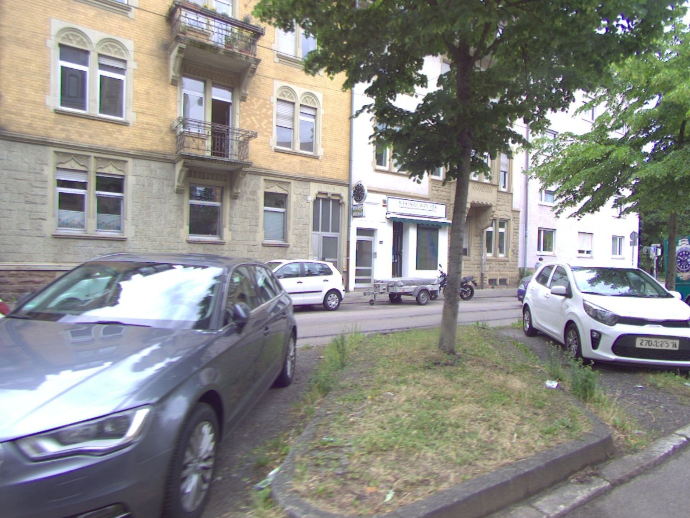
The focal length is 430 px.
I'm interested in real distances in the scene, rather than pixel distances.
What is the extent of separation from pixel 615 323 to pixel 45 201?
45.4 ft

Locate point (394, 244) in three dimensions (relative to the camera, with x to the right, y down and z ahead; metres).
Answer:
(2.34, -0.65, 20.81)

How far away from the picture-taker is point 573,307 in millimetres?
6419

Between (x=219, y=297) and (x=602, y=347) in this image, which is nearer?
(x=219, y=297)

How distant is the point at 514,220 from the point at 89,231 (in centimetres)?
2124

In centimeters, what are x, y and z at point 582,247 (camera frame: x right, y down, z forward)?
(1647, -73, 3050)

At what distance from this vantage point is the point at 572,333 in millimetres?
6382

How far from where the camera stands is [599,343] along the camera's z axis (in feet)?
19.6

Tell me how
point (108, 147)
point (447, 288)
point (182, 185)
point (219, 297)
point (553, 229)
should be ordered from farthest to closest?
point (553, 229) → point (182, 185) → point (108, 147) → point (447, 288) → point (219, 297)

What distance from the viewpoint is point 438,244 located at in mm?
21326

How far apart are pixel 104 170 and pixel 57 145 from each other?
134 centimetres

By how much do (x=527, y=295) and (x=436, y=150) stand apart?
4.81 m

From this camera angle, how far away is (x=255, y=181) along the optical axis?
1578 centimetres

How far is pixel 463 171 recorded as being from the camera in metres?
5.43

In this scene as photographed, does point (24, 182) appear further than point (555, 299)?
Yes

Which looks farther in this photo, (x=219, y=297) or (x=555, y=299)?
(x=555, y=299)

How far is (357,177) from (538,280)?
1143cm

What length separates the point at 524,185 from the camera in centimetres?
2541

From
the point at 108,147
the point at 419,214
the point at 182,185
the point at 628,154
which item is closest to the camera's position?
the point at 628,154

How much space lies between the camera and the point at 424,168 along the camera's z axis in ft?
18.0

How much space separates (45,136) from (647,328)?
14.5 m

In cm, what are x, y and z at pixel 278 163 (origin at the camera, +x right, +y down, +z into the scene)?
(-253, -347, 1636)

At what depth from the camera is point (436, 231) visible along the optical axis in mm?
21247
